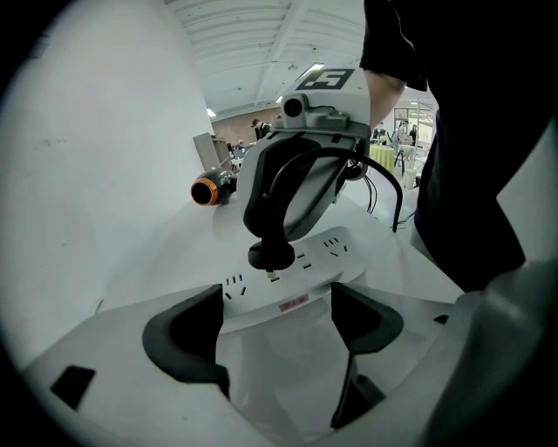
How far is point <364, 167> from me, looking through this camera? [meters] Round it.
0.13 m.

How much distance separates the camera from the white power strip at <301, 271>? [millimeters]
118 mm.

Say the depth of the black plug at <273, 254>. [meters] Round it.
0.10 m.

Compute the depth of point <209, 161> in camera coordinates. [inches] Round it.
38 in.

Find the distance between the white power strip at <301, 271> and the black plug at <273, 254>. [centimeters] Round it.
3 cm.

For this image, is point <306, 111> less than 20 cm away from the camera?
Yes.

